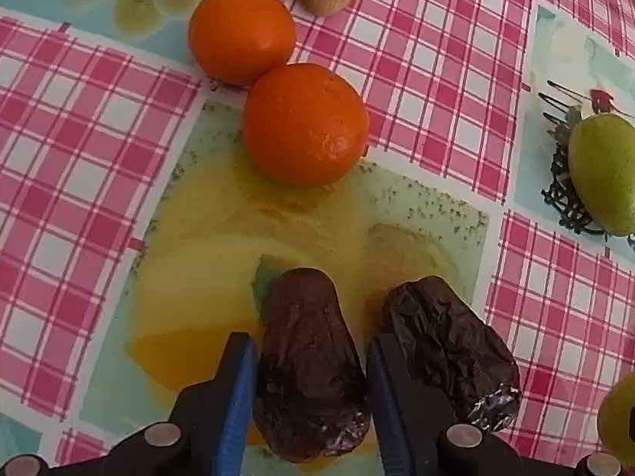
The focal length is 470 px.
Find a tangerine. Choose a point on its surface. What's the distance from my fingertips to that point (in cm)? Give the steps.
Where the fingertips would meet: at (302, 345), depth ≈ 13.1 cm
Tangerine: at (302, 121), depth ≈ 13.1 cm
Forward = object depth - fingertip depth = 13.1 - 13.1 = 0.0 cm
Right of the fingertips ≈ 0.0 cm
Down from the fingertips ≈ -6.3 cm
Straight-line distance = √(forward² + right² + down²) = √(0.0² + 0.0² + (-6.3)²) = 6.3 cm
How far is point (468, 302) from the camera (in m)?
0.161
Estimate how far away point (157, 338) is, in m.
0.136
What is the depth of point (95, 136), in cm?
14.6
